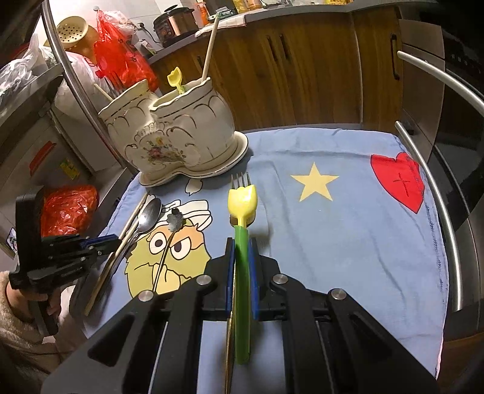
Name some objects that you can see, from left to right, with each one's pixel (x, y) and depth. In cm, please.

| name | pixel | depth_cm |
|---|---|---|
| wooden chopstick | [131, 225] | 24.4 |
| metal spoon | [145, 221] | 22.4 |
| white ceramic utensil holder | [194, 129] | 18.0 |

